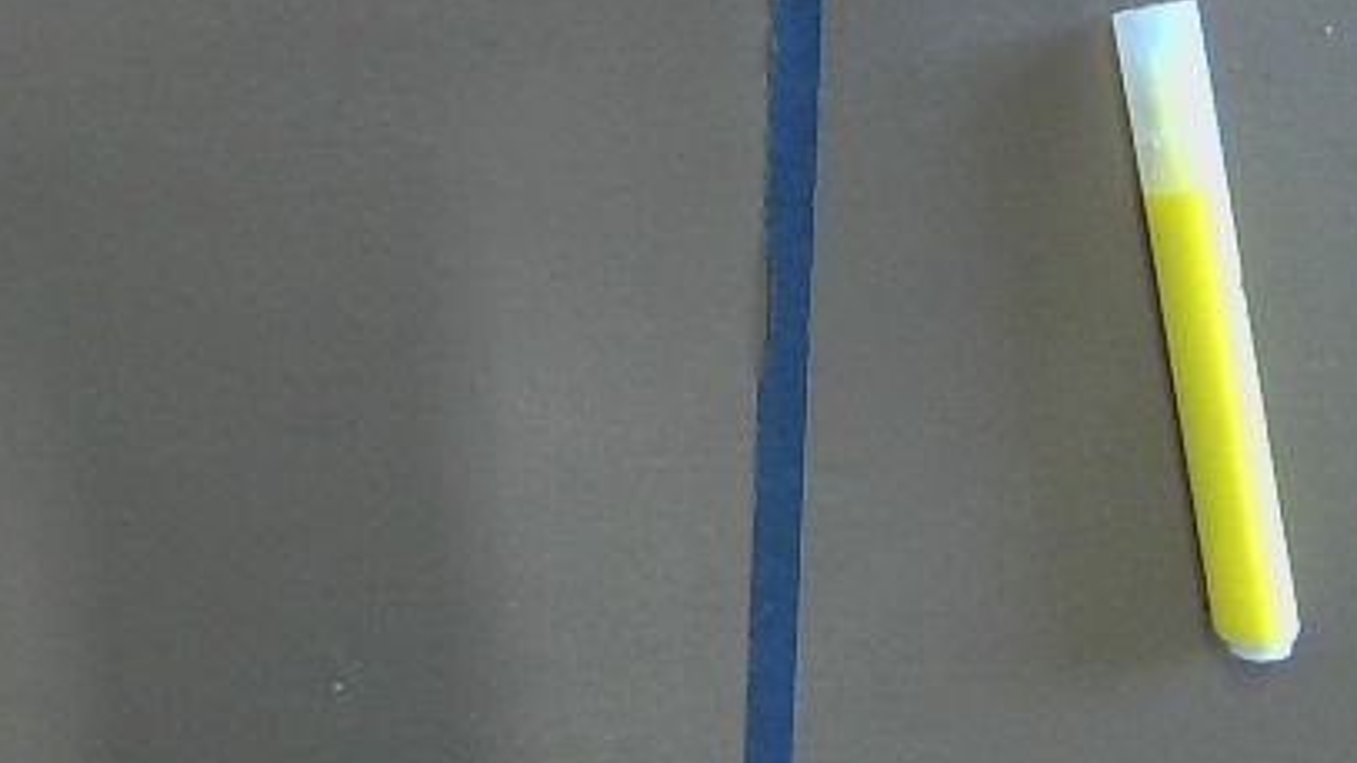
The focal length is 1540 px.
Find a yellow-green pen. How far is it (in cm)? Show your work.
Location: (1158, 34)
Edges: (1154, 4), (1262, 662)
Size in the image = √((1262 - 1154)² + (662 - 4)²) = 667 px
Actual size ≈ 13.3 cm
Distance from the camera = focal length · actual size / size in the image = 1540 · 13.3 / 667 = 30.7 cm
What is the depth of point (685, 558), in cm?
32.5
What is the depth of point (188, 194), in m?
0.325
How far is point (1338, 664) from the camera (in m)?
0.316
